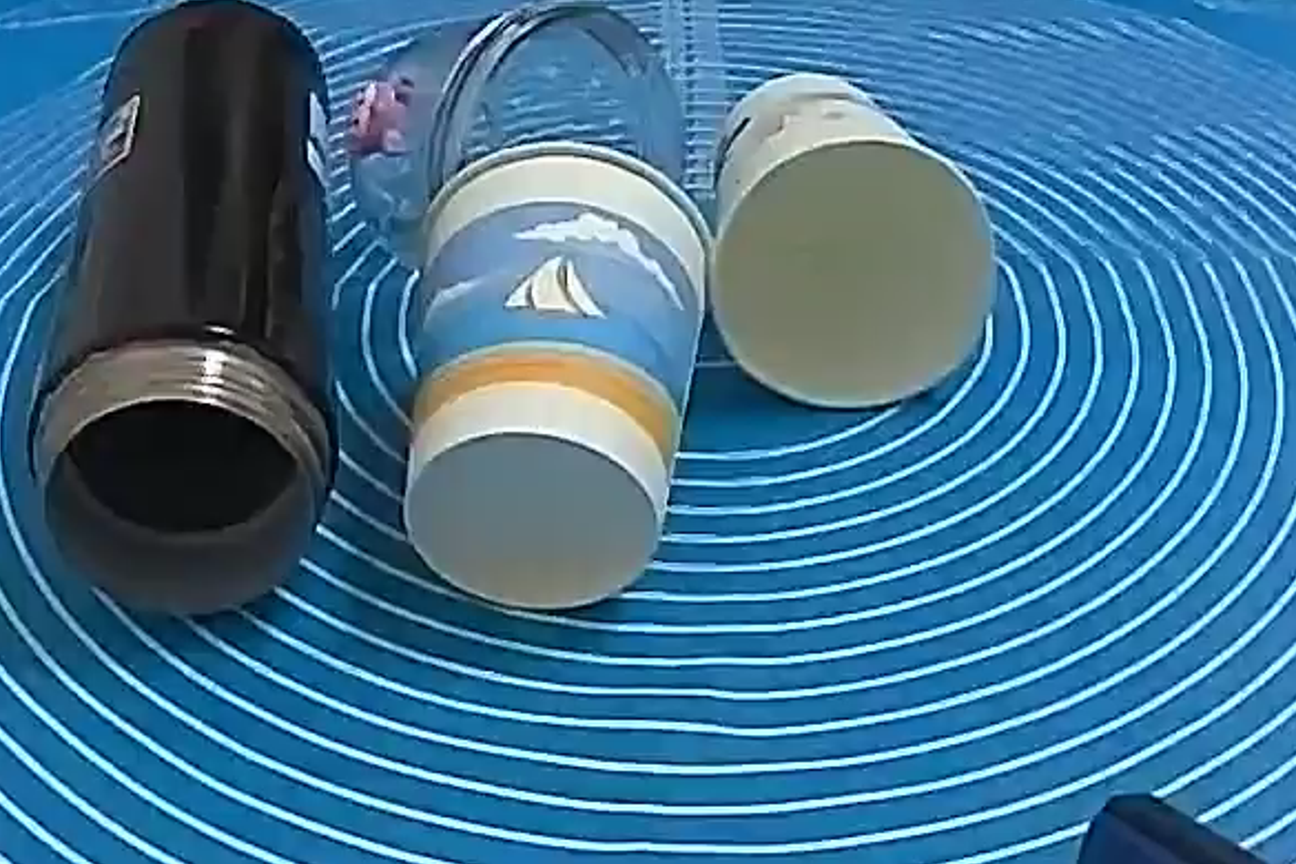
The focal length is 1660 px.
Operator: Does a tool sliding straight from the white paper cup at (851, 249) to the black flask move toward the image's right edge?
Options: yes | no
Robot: no
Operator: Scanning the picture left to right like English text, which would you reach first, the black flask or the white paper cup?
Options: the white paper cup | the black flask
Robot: the black flask
